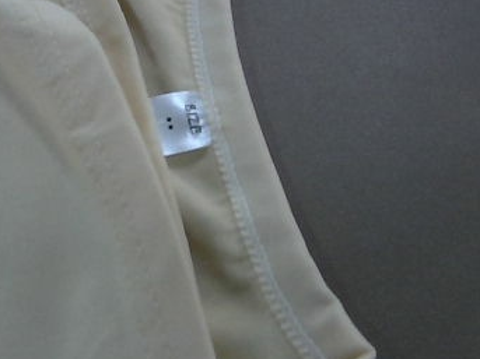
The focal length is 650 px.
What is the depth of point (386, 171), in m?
0.188
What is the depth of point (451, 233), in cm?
17.6
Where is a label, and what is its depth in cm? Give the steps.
Position in the image: (181, 118)
Edge pixels: (157, 127), (205, 116)
Span in pixels = √((205 − 157)² + (127 − 116)²) = 49 px
True span ≈ 1.5 cm
Distance = focal length × true span / span in pixels = 650 × 1.5 / 49 = 19.9 cm
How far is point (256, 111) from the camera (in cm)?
20.4
